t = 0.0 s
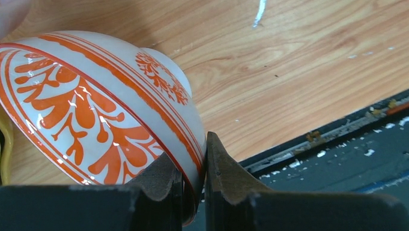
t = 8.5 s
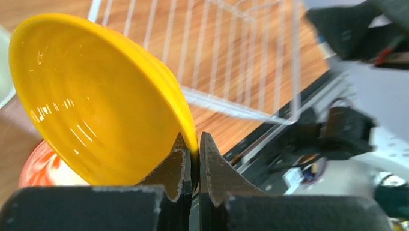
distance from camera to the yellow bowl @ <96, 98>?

0.178 m

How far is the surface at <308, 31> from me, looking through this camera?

0.656 m

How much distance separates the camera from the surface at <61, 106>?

0.174 m

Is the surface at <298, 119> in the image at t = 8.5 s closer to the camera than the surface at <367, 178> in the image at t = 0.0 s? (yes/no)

no

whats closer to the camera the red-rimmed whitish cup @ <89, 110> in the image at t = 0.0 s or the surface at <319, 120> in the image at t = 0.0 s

the red-rimmed whitish cup @ <89, 110> in the image at t = 0.0 s

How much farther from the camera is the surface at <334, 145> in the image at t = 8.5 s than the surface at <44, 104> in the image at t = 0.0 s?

0.326 m

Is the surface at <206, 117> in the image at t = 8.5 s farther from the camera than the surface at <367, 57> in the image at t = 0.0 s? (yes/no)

yes

